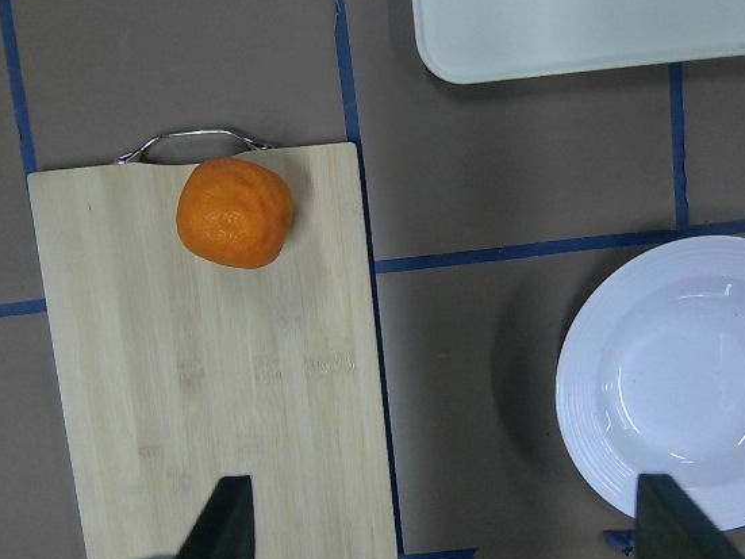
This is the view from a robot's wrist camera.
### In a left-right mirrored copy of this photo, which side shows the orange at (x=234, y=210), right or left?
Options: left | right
right

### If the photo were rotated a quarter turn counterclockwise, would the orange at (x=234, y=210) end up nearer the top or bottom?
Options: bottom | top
bottom

